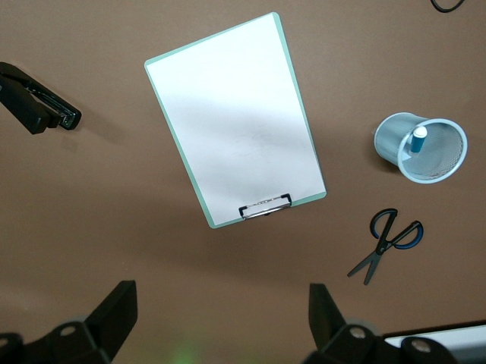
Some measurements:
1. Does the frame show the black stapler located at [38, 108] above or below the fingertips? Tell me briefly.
In the frame, the black stapler located at [38, 108] is above the fingertips.
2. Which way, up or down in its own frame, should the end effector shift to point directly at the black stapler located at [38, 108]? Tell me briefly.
The gripper should go up.
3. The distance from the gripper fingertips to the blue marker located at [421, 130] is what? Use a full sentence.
The distance from the fingertips to the blue marker located at [421, 130] is 0.334 metres.
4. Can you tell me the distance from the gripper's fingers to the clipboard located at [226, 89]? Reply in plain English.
Straight-line range from the fingertips to the clipboard located at [226, 89]: 0.376 metres.
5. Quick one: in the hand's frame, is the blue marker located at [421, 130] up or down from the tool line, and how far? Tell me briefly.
Move the gripper 0.102 metres up.
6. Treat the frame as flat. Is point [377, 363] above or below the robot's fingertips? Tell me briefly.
In the frame, point [377, 363] is below the robot's fingertips.
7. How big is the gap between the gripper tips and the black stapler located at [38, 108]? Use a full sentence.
The gap from the gripper tips to the black stapler located at [38, 108] is around 0.431 metres.
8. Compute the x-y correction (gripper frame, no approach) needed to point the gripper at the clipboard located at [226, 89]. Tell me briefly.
Move the gripper 0.015 metres left and 0.175 metres up.
